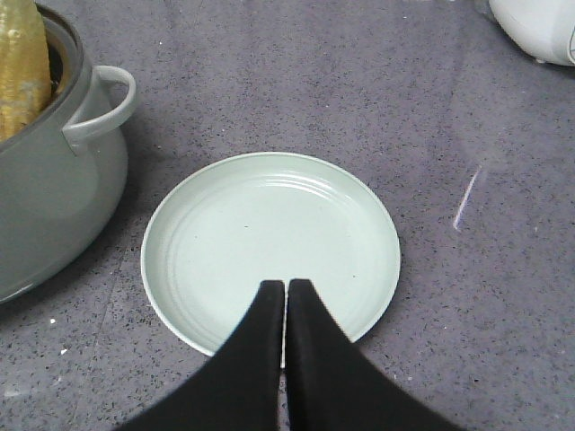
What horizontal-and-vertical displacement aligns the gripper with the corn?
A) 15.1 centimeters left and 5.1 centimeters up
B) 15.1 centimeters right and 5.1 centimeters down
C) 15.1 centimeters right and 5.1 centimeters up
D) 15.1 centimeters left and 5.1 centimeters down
A
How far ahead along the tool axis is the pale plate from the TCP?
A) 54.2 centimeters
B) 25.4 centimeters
B
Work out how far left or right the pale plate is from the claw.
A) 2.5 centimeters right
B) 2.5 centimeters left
B
